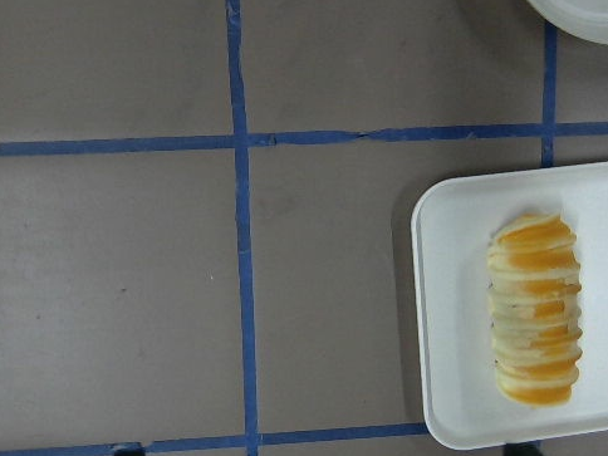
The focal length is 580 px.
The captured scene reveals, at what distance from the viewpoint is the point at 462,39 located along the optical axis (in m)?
0.45

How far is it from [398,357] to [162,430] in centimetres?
19.7

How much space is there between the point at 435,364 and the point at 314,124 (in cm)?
21.4

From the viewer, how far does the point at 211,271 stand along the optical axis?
44.5 cm

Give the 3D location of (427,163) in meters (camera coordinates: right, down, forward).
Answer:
(0.095, -0.049, 0.455)

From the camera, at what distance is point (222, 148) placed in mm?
435

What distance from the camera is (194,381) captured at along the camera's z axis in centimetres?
45.4

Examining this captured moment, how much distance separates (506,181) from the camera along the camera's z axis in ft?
1.52

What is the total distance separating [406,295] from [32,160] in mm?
301

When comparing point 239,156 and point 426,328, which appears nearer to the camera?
point 239,156

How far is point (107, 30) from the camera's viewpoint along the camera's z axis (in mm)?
415

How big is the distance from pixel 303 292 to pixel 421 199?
0.377 feet

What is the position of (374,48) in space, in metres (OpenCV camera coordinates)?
(0.052, -0.133, 0.440)

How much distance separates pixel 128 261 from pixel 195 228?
57mm

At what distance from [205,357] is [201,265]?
0.07 m

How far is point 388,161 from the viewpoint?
0.45 metres

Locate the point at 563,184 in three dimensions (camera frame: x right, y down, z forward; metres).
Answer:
(0.203, -0.034, 0.469)

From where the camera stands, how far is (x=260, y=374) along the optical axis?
459 millimetres

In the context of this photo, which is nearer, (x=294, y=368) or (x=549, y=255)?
(x=549, y=255)

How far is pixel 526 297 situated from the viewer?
0.43 meters
